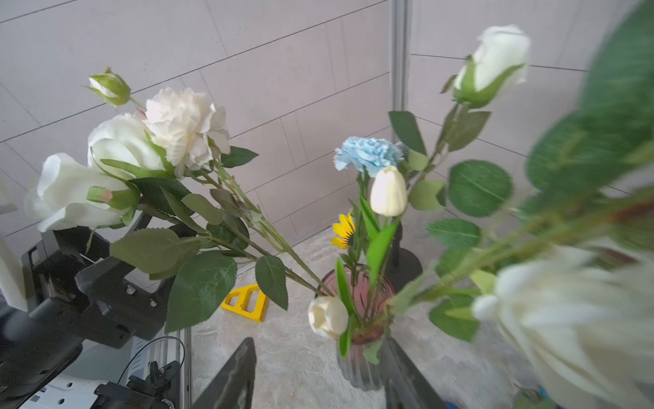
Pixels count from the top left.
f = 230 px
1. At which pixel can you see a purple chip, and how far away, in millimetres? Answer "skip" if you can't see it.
skip
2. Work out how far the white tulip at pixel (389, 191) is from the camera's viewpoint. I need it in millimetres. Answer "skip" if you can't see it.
Close to 211 millimeters.
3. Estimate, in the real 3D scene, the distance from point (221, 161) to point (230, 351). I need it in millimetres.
roughly 424 millimeters
